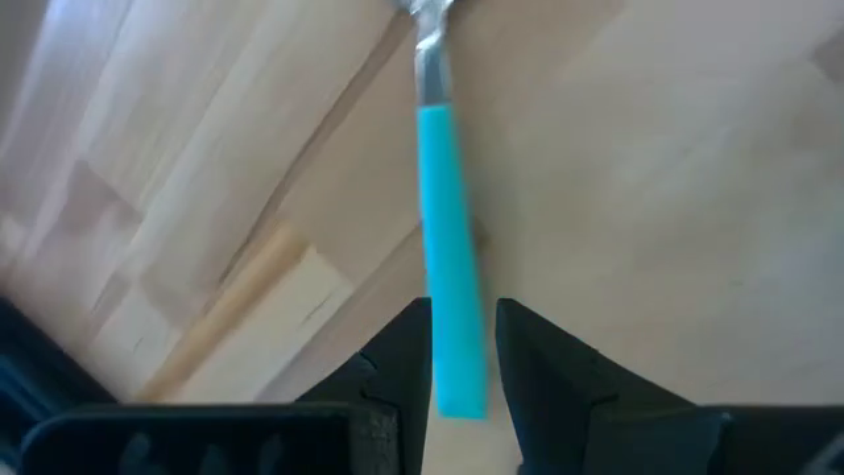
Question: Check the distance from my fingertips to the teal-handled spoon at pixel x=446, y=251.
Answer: It's 31 millimetres.

